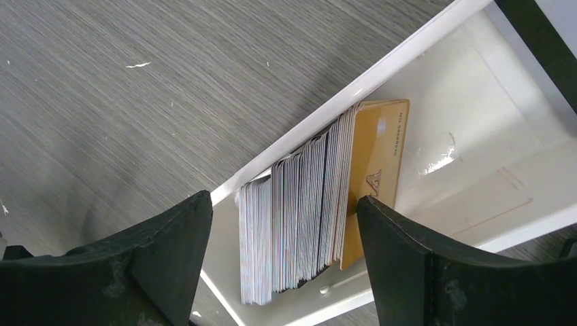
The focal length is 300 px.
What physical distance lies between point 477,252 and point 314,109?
0.143 m

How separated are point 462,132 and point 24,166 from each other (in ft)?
1.379

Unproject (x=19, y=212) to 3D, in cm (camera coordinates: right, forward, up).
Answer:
(-32.5, 35.0, -5.8)

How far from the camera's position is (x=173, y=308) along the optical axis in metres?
0.098

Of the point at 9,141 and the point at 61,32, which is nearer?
the point at 61,32

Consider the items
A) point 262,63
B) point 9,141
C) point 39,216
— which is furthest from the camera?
point 39,216

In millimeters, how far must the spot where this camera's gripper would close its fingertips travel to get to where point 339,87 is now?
85

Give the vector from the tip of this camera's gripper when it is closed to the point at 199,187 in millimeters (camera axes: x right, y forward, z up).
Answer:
(-74, 100, -3)

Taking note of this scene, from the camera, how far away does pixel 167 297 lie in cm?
9.3

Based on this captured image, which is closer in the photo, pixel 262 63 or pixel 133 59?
pixel 262 63

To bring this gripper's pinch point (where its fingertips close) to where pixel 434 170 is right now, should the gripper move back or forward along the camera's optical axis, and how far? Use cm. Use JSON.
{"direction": "forward", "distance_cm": 3.2}

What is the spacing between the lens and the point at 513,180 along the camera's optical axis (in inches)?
6.34

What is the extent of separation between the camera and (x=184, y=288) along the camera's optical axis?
108 mm

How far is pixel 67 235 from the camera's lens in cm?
33.1

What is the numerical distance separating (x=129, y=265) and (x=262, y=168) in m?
0.070

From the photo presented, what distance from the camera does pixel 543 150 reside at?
160 millimetres

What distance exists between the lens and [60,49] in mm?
256

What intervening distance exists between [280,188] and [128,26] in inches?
7.72

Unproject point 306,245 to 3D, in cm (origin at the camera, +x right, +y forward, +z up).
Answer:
(0.8, 13.9, -3.8)

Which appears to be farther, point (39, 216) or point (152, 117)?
point (39, 216)

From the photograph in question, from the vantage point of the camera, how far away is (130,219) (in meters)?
0.289

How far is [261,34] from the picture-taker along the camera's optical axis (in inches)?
7.70

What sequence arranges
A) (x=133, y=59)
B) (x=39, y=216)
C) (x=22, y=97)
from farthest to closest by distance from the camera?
(x=39, y=216), (x=22, y=97), (x=133, y=59)

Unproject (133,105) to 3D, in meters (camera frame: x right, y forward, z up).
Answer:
(-0.133, 0.248, 0.050)

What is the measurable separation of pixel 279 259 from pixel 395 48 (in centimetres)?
12.6

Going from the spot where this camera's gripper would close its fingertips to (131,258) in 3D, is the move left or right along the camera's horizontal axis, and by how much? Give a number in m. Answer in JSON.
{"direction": "left", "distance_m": 0.036}

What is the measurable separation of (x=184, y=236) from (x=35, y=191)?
333 millimetres
